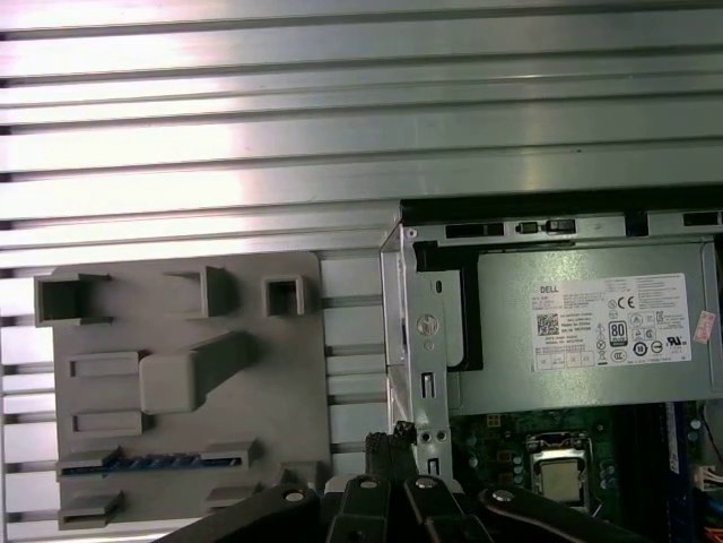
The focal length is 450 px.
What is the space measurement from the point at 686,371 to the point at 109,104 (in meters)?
0.443

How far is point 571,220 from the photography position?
20.4cm

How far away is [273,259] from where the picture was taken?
365 mm

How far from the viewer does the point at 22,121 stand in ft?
1.219

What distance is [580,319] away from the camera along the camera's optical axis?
8.39 inches

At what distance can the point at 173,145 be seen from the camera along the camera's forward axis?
37.1 cm

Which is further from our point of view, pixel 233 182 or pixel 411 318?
pixel 233 182

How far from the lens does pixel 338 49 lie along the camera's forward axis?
1.228 feet

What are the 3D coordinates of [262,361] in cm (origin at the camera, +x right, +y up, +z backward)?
(-7.8, -6.8, -36.1)

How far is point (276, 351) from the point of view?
14.23 inches

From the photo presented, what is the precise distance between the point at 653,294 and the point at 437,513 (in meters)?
0.176

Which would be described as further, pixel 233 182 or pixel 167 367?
pixel 233 182

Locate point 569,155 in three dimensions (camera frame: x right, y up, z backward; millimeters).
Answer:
(177, 102, -374)

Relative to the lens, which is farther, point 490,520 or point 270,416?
point 270,416

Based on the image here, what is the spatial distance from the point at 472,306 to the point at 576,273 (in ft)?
0.185

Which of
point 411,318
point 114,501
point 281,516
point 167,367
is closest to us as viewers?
point 281,516

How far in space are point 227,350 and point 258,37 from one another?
0.259m

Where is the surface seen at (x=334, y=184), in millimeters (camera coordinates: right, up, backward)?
(-20, 76, -371)

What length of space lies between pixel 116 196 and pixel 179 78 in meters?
0.111

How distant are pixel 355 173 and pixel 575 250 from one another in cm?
20.5

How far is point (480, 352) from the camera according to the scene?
0.202m

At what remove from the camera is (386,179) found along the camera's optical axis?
372mm

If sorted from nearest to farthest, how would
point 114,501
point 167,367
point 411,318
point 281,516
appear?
point 281,516 < point 411,318 < point 167,367 < point 114,501
